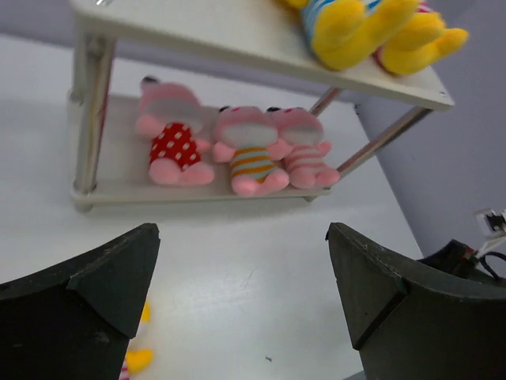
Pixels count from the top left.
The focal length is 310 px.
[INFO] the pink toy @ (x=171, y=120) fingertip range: 35.2 centimetres
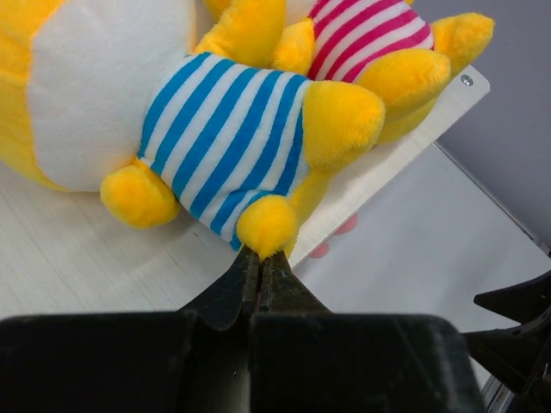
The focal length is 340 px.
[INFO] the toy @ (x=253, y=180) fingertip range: 3.1 centimetres
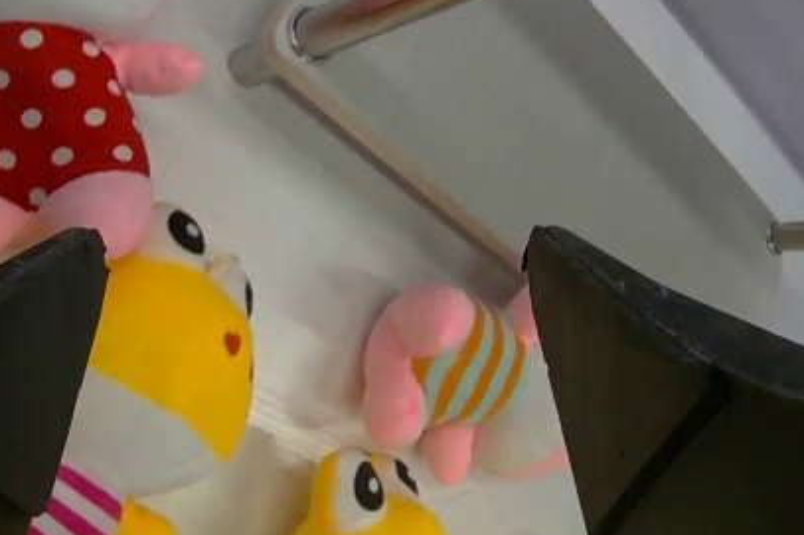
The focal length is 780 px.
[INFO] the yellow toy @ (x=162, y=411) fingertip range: 18.6 centimetres
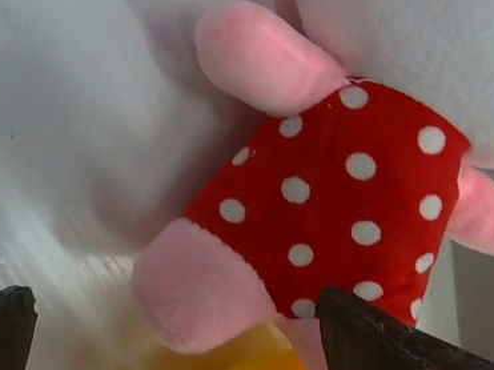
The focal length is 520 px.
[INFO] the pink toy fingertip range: 10.0 centimetres
